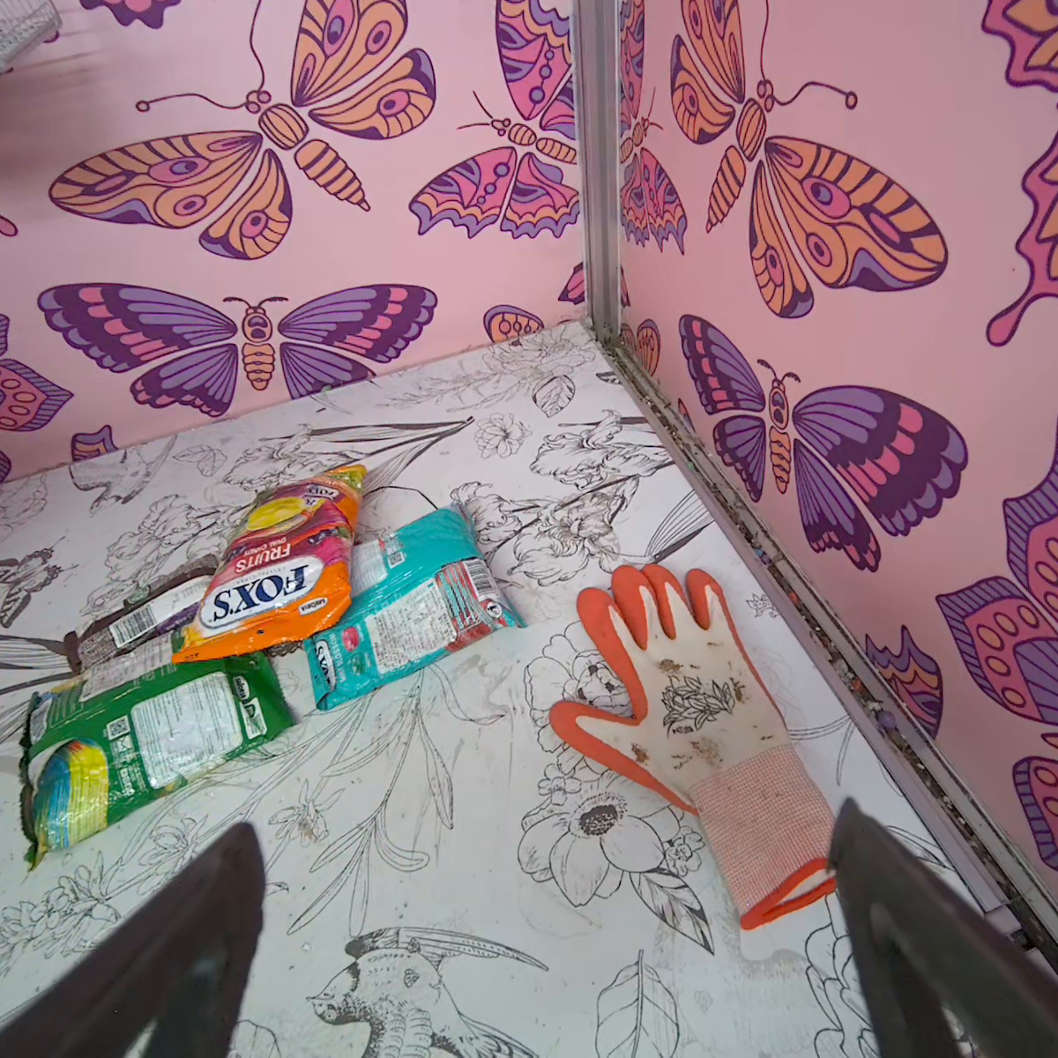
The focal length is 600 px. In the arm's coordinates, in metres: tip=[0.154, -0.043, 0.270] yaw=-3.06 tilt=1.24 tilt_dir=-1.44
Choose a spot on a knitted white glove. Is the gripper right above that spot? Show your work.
Knitted white glove: pixel (676, 695)
Going straight down, the gripper lands at: (619, 1043)
Error right in the image: about 0.051 m
Error up in the image: about 0.156 m
Image right, in the arm's axes = (cos(yaw), sin(yaw)) = (cos(-3.06), sin(-3.06)) = (-0.997, -0.082)
Image up, in the arm's axes = (-sin(yaw), cos(yaw)) = (0.082, -0.997)
Move = error right * image right + error up * image up = 0.051 * (-0.997, -0.082) + 0.156 * (0.082, -0.997) = (-0.038, -0.160) m
New position = tip + move = (0.154, -0.043) + (-0.038, -0.160) = (0.116, -0.203) m
Length of the move = sqrt((-0.038)^2 + (-0.160)^2) = 0.164 m
Lined up (within 0.02 m)? 0.164 >= 0.02, so no
